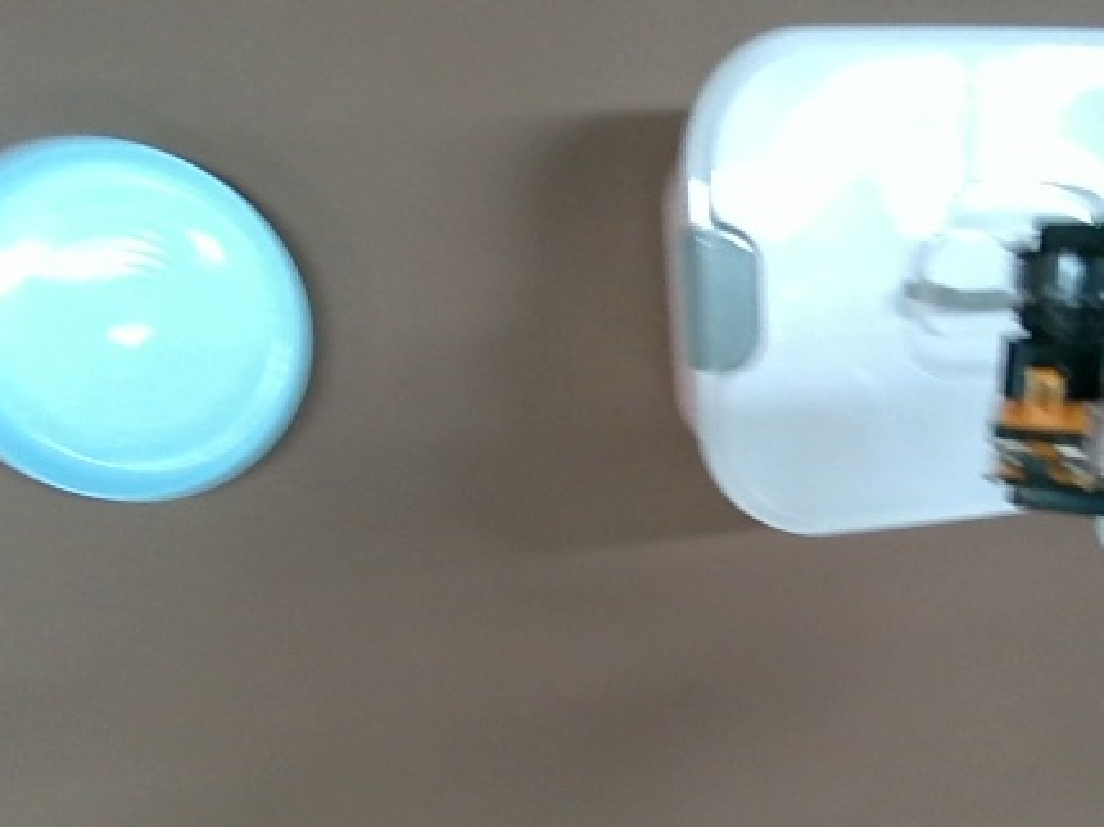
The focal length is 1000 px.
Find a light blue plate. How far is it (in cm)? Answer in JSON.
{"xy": [109, 322], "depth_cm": 52.7}
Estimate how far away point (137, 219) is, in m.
0.52
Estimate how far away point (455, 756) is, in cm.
63.7
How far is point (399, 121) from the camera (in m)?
0.55
